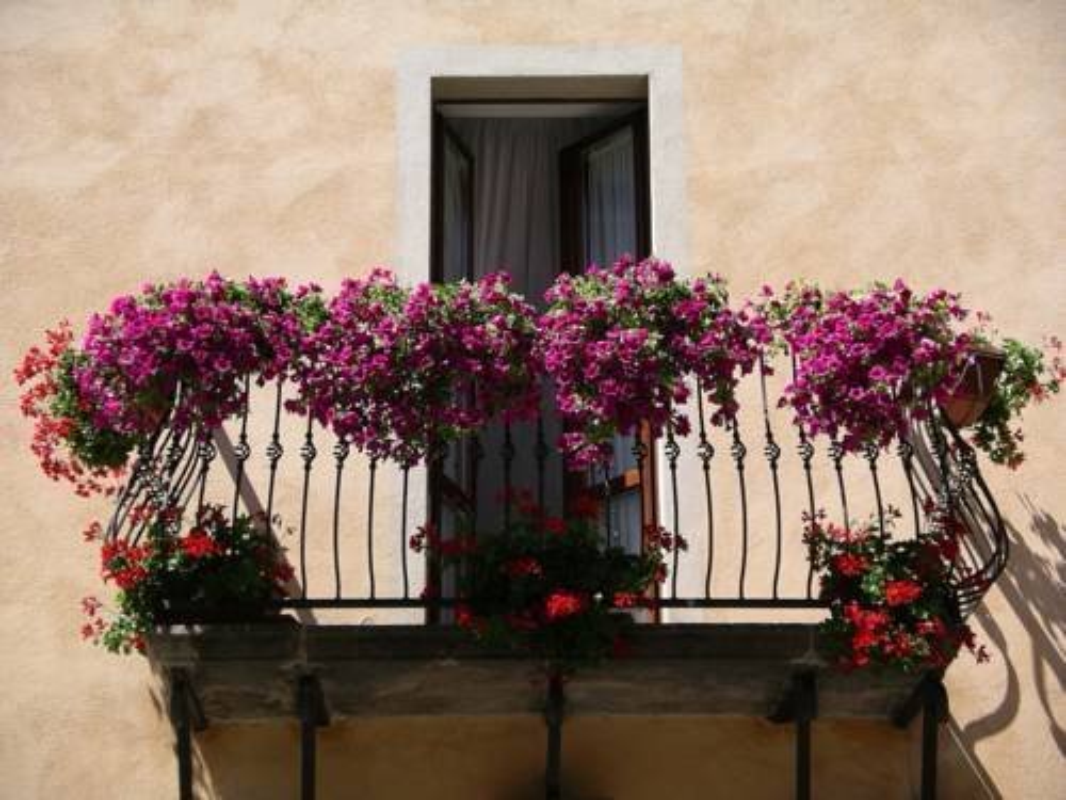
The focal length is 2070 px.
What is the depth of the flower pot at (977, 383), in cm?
793.4
